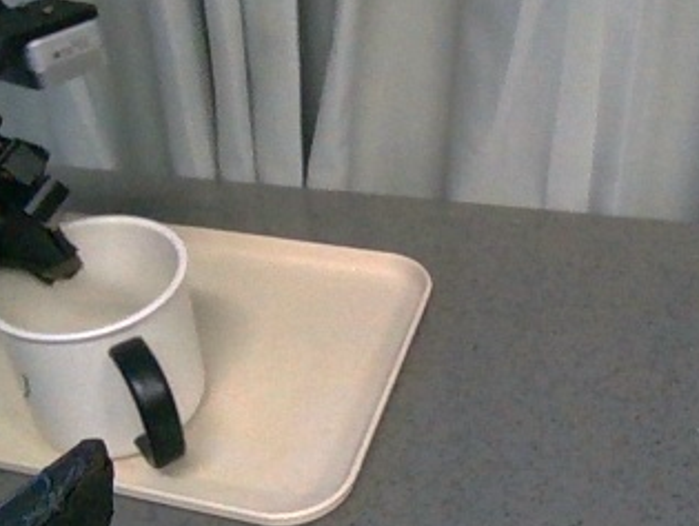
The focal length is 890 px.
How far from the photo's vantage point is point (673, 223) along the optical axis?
635 mm

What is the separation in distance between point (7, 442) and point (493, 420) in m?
0.251

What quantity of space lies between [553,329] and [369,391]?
0.124 meters

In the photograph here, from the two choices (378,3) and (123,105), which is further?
(123,105)

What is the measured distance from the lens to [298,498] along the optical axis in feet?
1.375

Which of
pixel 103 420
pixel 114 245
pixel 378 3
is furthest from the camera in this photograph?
pixel 378 3

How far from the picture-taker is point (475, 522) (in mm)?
403

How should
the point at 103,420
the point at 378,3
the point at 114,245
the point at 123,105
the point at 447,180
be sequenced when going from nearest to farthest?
the point at 103,420 → the point at 114,245 → the point at 378,3 → the point at 447,180 → the point at 123,105

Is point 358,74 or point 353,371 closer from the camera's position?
point 353,371

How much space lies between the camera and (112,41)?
69.2 centimetres

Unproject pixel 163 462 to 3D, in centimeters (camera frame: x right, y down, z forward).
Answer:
(-8.6, 9.2, 41.2)

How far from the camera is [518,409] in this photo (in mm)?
467

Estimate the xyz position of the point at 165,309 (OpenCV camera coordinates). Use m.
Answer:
(-0.083, 0.021, 0.407)

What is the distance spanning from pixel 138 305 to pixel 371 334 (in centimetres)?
13.6

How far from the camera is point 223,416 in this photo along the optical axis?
0.471 m

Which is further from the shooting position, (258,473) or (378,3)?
(378,3)

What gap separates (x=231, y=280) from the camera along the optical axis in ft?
1.924

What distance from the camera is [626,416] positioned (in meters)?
0.458

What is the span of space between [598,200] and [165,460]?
1.239 feet

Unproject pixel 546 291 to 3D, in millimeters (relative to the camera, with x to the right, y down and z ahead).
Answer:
(128, 19, 564)

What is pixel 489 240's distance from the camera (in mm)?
623

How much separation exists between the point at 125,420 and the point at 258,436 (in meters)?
0.068

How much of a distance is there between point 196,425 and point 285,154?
0.897ft
